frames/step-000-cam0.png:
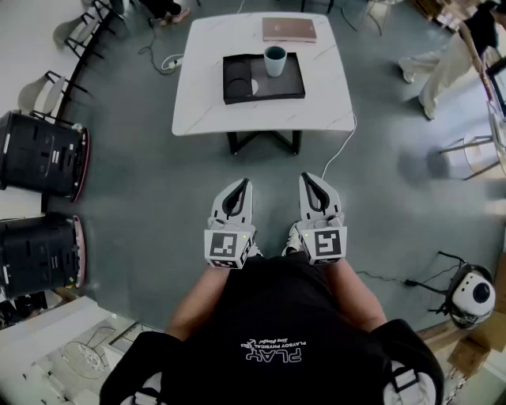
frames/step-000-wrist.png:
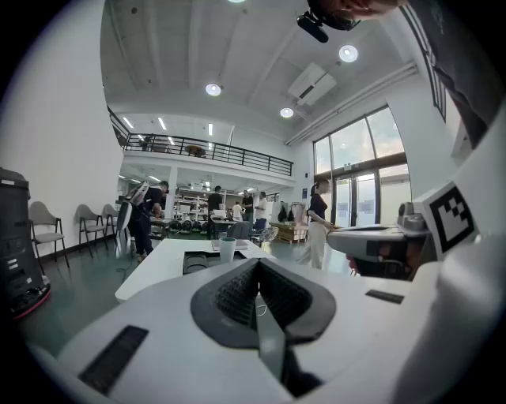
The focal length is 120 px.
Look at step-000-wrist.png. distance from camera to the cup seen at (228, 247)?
about 0.52 m
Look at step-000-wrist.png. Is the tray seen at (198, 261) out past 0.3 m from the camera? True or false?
true
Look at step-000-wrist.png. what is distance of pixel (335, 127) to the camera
about 3.86 m
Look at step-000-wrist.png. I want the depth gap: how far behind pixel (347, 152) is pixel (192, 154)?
about 1.03 m
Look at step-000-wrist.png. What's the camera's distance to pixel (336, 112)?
about 3.13 m
